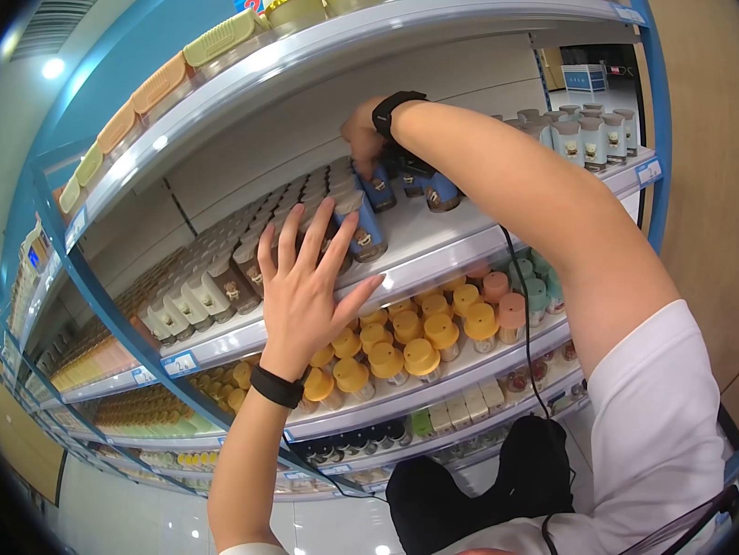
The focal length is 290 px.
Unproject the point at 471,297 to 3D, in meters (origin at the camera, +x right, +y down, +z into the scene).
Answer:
(0.184, 0.038, 0.495)

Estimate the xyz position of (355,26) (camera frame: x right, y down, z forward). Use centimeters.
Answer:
(-1.7, -21.6, 17.5)

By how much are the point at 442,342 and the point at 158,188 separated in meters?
0.751

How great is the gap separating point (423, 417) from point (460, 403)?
99 millimetres

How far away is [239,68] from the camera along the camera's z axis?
0.605ft

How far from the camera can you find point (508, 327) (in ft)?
1.469

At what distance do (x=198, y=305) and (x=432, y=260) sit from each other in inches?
13.31

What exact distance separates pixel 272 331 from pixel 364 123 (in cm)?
26.1

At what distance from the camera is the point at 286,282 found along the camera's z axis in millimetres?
304

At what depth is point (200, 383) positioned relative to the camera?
24.90 inches

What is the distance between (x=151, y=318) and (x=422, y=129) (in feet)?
1.573

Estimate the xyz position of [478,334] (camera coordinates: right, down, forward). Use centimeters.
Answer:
(18.3, 9.8, 45.0)

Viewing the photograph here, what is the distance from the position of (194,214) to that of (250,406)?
55.7 cm

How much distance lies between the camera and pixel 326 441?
25.72 inches

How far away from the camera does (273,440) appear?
0.896ft

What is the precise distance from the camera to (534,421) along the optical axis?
0.797 meters

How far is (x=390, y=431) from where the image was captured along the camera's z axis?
2.126ft

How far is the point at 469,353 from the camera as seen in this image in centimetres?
50.8
